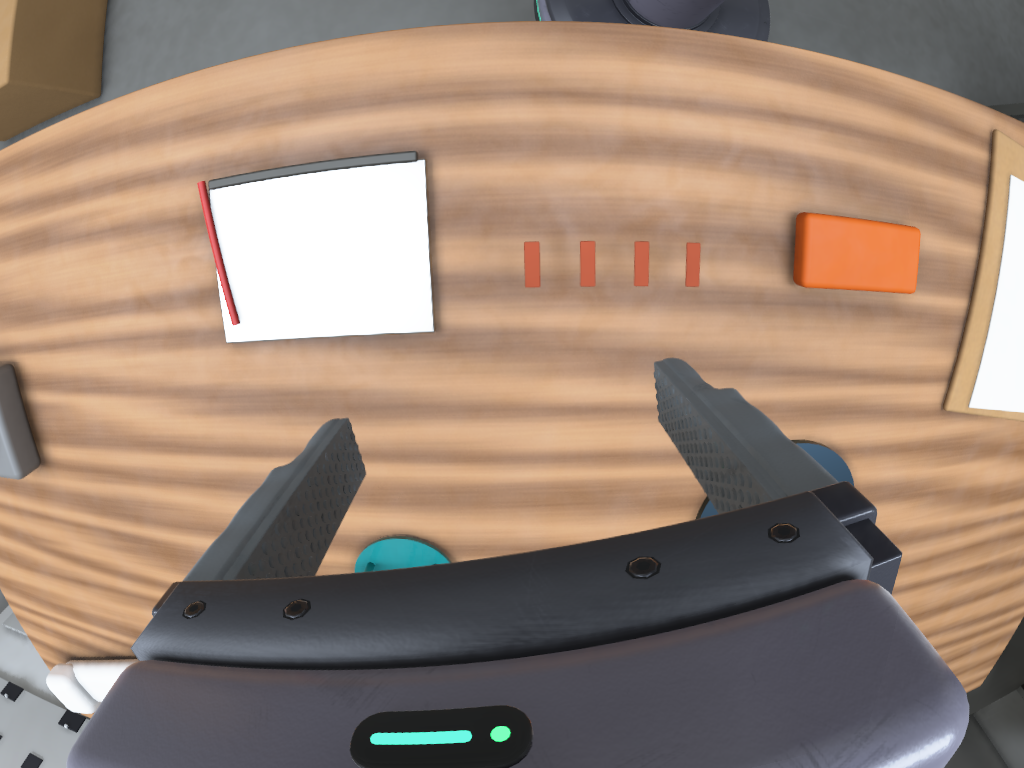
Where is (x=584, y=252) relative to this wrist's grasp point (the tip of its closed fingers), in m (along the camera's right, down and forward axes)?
(0.050, -0.098, 0.140)

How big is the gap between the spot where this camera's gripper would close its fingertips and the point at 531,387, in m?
0.223

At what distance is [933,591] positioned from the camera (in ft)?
1.650

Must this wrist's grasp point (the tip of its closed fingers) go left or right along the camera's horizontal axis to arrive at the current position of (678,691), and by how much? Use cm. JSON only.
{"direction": "right", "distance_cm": 2.0}

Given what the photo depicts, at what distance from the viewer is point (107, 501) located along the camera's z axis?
1.483ft

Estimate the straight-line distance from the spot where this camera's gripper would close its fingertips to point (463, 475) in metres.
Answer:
0.259

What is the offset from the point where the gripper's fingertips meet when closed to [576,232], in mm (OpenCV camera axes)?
(50, -124, 183)

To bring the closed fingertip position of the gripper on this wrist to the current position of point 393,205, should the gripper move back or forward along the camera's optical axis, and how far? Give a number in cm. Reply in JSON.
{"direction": "forward", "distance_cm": 16.9}

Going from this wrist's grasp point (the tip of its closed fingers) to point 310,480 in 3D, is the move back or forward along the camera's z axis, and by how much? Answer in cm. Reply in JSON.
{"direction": "back", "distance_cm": 4.3}

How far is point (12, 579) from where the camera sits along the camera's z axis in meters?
0.513

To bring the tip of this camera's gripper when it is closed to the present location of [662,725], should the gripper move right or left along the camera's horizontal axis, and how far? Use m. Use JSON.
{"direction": "right", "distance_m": 0.017}

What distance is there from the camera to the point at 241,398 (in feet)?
1.348

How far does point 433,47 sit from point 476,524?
391 millimetres

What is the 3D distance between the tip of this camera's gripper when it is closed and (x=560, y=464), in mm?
254

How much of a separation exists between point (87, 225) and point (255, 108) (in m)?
0.207

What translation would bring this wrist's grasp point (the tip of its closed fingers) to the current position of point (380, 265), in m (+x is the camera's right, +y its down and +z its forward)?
(-0.094, -0.100, 0.183)

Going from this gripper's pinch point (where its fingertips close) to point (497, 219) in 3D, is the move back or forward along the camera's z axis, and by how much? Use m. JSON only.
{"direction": "forward", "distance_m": 0.180}

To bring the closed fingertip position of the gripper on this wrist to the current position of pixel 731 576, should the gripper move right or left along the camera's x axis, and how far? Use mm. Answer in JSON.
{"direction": "right", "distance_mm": 31}

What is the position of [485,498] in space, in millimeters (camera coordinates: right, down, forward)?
(-23, 98, 440)

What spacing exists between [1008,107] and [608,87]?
1.232 meters
